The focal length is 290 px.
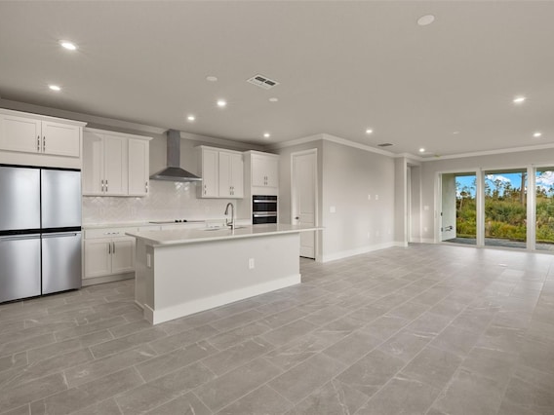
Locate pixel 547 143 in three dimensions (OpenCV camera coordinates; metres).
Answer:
(6.63, -1.56, 6.72)

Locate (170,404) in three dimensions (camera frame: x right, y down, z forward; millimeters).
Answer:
(-652, 1213, 1792)

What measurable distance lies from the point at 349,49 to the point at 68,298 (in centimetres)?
458

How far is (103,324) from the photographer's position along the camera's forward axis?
305cm

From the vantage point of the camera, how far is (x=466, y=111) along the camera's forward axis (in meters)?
4.47

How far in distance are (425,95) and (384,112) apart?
797mm

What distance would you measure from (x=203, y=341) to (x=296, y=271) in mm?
2080

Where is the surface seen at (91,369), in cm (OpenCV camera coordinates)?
(-139, 122, 222)

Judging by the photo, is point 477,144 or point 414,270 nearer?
point 414,270

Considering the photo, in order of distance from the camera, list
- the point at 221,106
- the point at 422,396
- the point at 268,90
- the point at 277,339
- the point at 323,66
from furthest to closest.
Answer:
the point at 221,106 > the point at 268,90 > the point at 323,66 > the point at 277,339 > the point at 422,396

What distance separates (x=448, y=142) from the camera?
22.2 feet

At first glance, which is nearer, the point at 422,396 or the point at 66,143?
the point at 422,396

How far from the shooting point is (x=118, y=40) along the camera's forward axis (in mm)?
2685

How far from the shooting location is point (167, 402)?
5.94 feet

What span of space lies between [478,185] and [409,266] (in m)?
4.35

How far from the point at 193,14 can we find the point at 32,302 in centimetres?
399

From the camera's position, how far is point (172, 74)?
11.0ft

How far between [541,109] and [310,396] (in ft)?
17.7

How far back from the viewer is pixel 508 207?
24.6 ft

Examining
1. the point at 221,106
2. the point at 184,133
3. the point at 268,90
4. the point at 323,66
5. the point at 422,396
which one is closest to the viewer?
the point at 422,396

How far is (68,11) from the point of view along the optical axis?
230 centimetres

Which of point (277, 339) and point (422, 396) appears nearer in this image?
point (422, 396)

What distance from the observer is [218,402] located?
1.80m
